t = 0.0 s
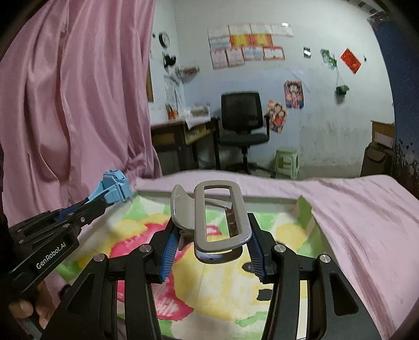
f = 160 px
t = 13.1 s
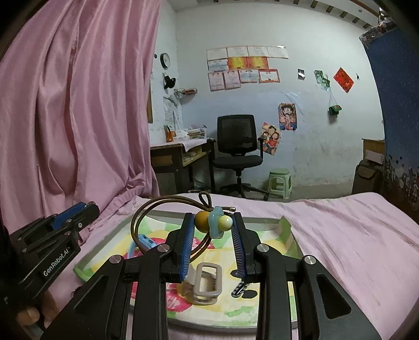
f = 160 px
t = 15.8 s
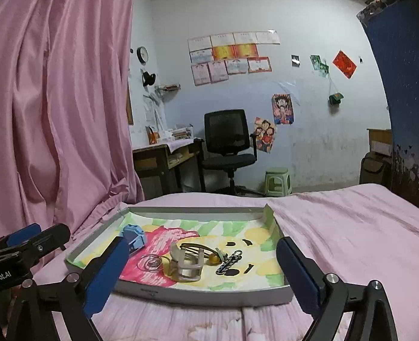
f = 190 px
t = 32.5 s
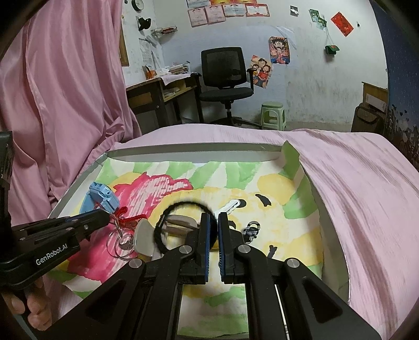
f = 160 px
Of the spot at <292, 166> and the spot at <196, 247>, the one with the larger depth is the spot at <292, 166>.
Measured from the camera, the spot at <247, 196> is 0.2 m away.
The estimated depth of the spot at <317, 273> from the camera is 0.1 m.
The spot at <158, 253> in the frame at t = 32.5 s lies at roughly 0.1 m from the camera.
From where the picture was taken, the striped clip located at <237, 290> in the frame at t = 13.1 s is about 0.2 m away.
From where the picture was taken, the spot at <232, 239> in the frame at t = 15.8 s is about 0.3 m away.
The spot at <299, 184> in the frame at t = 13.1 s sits 2.0 m from the camera.
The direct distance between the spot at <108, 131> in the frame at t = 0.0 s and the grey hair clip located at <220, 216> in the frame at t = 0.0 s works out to 0.7 m.
